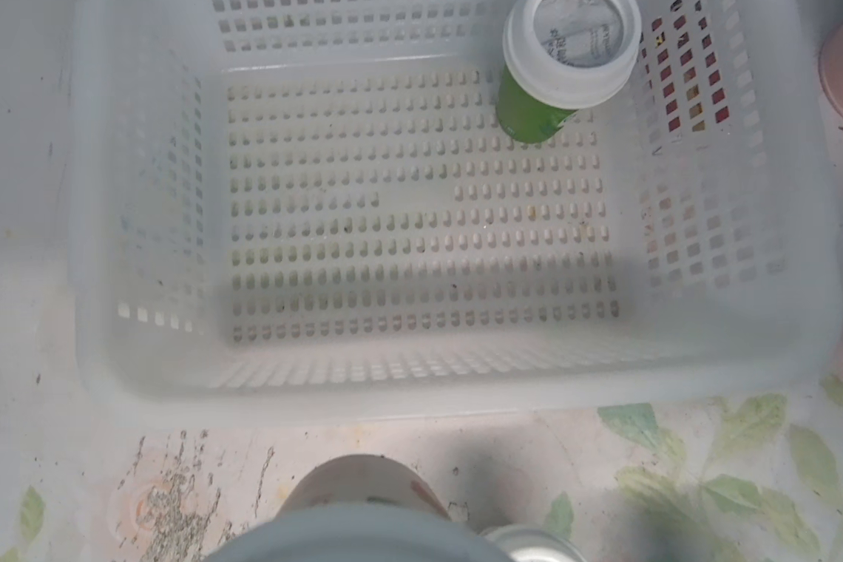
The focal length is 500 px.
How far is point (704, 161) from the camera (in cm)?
27.3
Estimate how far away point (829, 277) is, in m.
0.221
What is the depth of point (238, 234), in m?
0.330
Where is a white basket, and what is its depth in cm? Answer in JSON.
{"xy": [333, 256], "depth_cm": 33.1}
